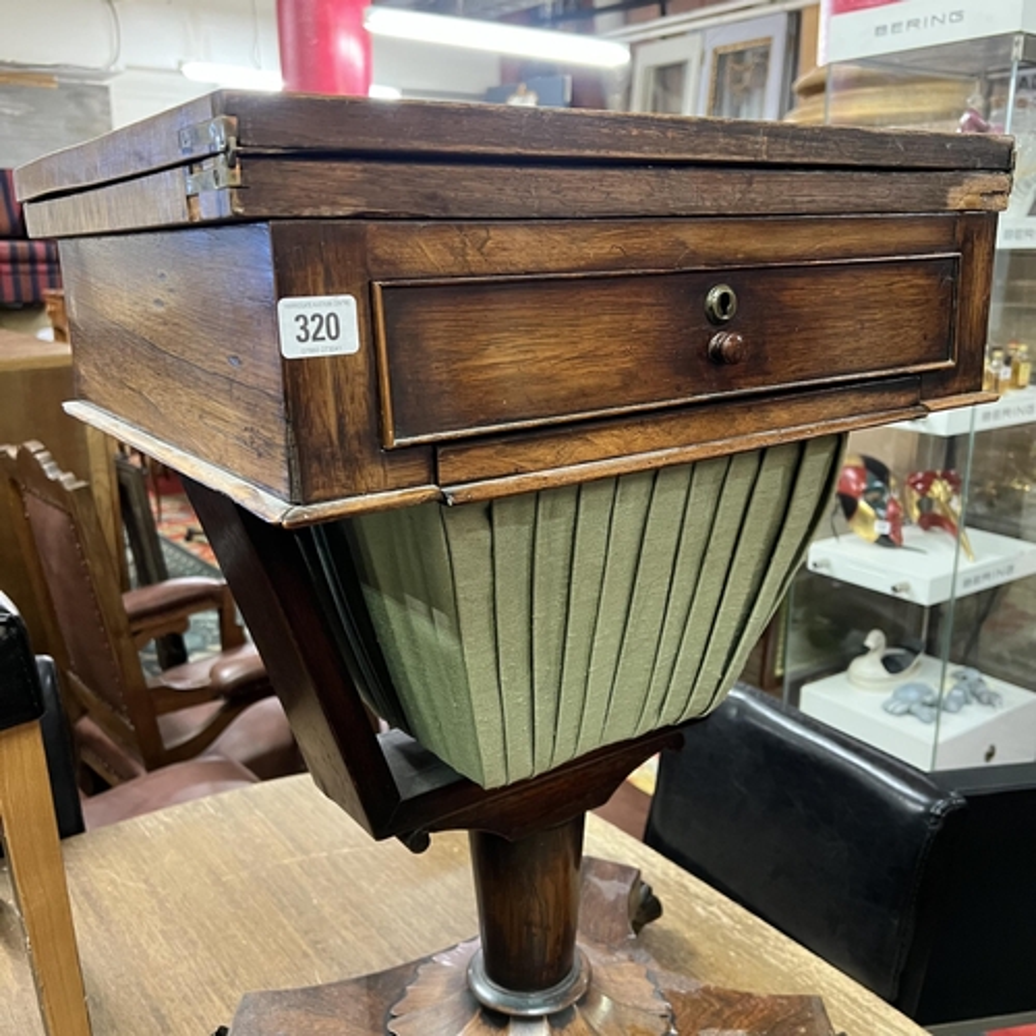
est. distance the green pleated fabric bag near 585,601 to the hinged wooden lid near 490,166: 33.5 centimeters
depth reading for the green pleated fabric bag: 111.1 centimeters
